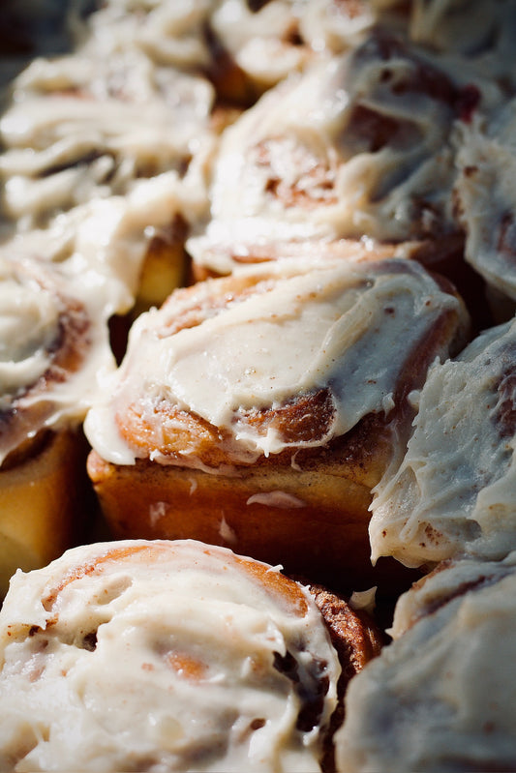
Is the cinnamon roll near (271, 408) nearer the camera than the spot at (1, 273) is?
Yes.

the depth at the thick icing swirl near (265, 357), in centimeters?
I'd say 26.8 cm.

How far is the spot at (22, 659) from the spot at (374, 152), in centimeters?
16.2 cm or so.

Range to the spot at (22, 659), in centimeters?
I'd estimate 23.9 cm.

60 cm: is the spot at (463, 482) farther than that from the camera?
No.

